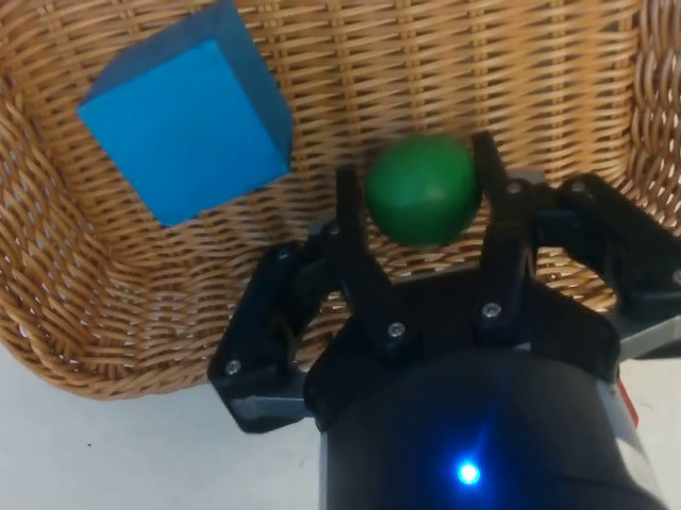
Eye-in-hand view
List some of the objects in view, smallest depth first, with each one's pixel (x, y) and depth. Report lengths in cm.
blue cube: [193, 114], 20.2 cm
brown wicker basket: [99, 300], 29.4 cm

